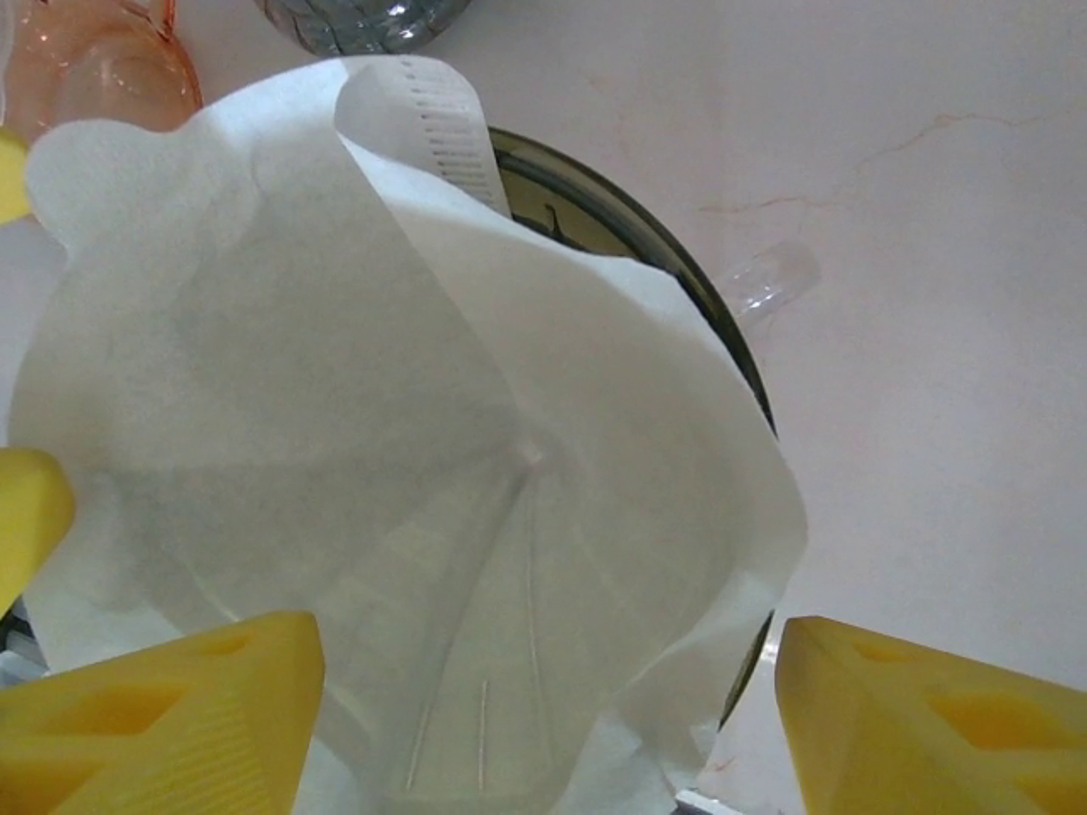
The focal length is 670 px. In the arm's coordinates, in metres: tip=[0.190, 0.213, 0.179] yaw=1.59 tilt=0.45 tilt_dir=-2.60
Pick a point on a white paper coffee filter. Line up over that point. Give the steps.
White paper coffee filter: at (318, 386)
Spot straight below the gripper: (651, 463)
Error right in the image ≈ -0.042 m
Error up in the image ≈ 0.035 m
Image right, in the arm's axes = (cos(yaw), sin(yaw)) = (cos(1.59), sin(1.59)) = (-0.019, 1.000)
Image up, in the arm's axes = (-sin(yaw), cos(yaw)) = (-1.000, -0.019)
Move = error right · image right + error up · image up = -0.042 · (-0.019, 1.000) + 0.035 · (-1.000, -0.019) = (-0.034, -0.043) m
Goal = tip + move = (0.190, 0.213) + (-0.034, -0.043) = (0.156, 0.170) m
Distance to move = √((-0.034)² + (-0.043)²) = 0.055 m
Already lined up (within 0.02 m)? 0.055 ≥ 0.02, so no
